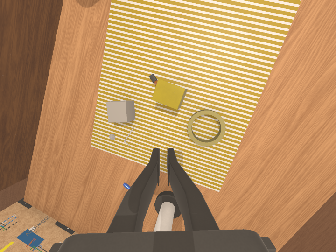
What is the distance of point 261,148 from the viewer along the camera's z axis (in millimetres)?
396

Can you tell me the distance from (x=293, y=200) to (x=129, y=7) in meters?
0.683

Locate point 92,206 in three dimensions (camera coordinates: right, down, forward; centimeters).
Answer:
(-28.6, 30.4, 55.5)

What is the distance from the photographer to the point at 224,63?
0.368 m

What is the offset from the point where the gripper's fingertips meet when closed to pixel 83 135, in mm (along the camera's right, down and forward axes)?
(-280, -2, 340)

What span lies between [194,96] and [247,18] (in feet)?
0.682

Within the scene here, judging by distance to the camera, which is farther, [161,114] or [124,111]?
[161,114]

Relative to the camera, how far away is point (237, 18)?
1.127 feet

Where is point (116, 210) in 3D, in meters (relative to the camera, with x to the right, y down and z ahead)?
(-0.188, 0.307, 0.537)

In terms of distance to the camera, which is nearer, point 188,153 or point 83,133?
point 188,153

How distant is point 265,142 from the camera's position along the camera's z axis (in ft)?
1.281

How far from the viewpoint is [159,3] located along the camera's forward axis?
1.207ft

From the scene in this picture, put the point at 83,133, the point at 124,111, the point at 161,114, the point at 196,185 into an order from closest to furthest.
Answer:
1. the point at 124,111
2. the point at 161,114
3. the point at 196,185
4. the point at 83,133

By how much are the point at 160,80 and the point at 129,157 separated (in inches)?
10.77

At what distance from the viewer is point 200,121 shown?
0.410m

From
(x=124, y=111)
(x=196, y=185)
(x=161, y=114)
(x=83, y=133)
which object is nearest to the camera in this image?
(x=124, y=111)

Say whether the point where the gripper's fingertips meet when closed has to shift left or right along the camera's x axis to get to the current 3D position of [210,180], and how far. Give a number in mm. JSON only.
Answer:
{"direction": "right", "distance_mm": 133}

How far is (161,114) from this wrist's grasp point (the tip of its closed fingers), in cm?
28.0

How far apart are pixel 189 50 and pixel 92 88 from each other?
30.9 centimetres

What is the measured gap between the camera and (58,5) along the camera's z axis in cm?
51.1

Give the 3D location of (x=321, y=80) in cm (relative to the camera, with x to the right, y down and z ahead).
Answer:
(35.4, -10.4, 34.0)

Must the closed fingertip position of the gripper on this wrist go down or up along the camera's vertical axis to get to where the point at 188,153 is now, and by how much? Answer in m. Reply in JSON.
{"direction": "down", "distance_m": 0.047}

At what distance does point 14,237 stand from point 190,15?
0.896 metres

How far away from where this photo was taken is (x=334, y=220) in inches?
40.82

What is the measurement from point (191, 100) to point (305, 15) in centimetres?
30.2

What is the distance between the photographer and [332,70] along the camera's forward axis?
331 millimetres
